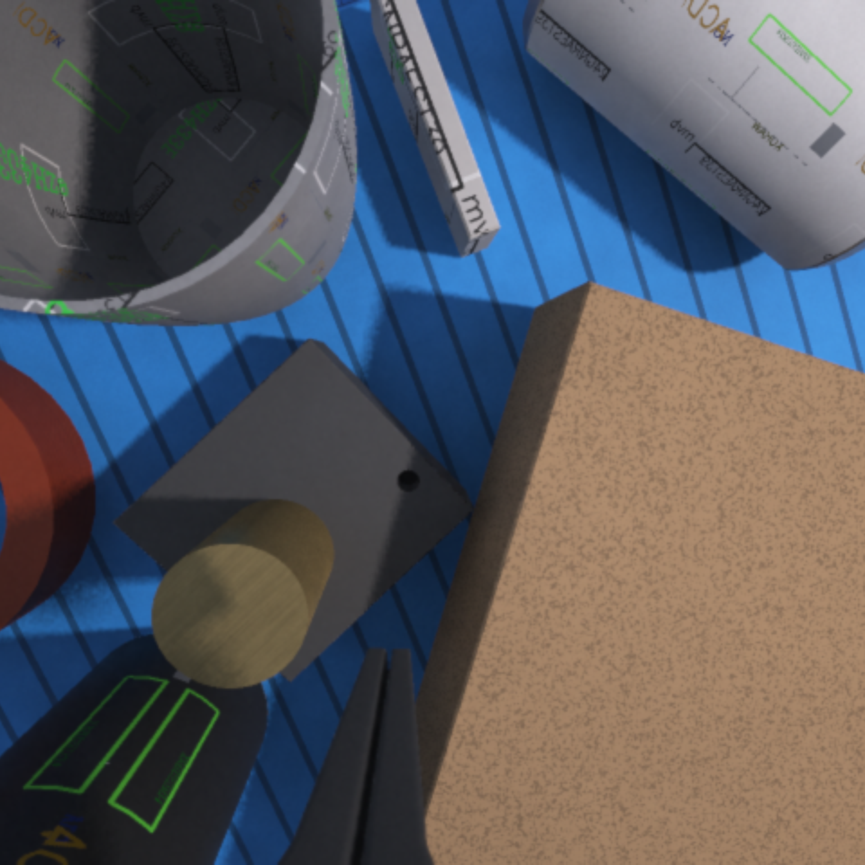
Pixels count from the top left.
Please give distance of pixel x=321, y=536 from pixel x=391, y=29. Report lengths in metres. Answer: 0.150
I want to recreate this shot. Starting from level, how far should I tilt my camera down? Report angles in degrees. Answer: 83
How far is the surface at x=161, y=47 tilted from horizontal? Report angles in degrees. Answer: 81
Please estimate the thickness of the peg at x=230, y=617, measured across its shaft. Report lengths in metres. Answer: 0.036
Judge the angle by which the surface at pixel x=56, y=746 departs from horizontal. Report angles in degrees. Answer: 90
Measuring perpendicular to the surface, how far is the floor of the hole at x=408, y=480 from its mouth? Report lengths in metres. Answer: 0.011
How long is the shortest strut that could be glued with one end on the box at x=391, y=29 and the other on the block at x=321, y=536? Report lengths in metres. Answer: 0.056
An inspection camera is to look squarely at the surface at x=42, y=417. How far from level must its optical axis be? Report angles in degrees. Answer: 0
